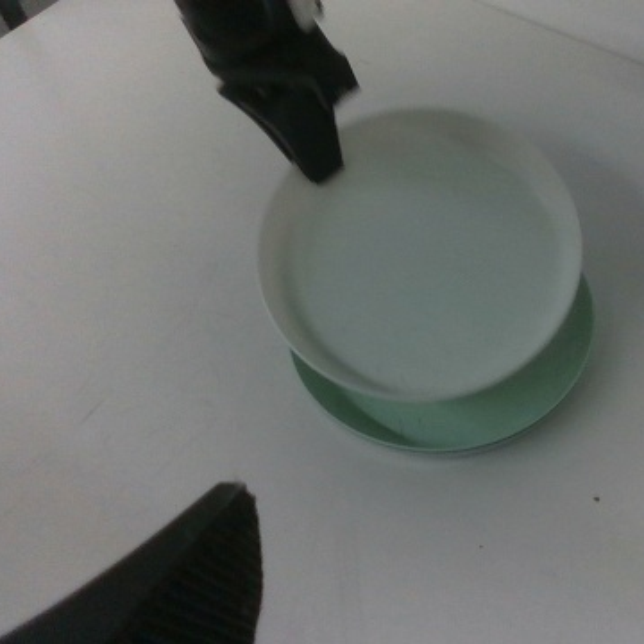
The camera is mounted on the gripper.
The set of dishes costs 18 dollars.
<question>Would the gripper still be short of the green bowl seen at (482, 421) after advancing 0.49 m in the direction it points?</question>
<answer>no</answer>
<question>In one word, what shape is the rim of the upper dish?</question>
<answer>Round</answer>
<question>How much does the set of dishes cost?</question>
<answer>18 dollars</answer>
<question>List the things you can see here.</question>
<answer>A pale dish, a green dish, black gripper fingers and a white surface.</answer>
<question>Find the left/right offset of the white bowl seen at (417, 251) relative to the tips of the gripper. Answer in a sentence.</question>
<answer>The lateral offset of the white bowl seen at (417, 251) from the gripper fingertips is 0.023 m left.</answer>
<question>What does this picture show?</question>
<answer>A black gripper is at the rim of a pale, shallow round dish that sits over a green one on a white surface.</answer>
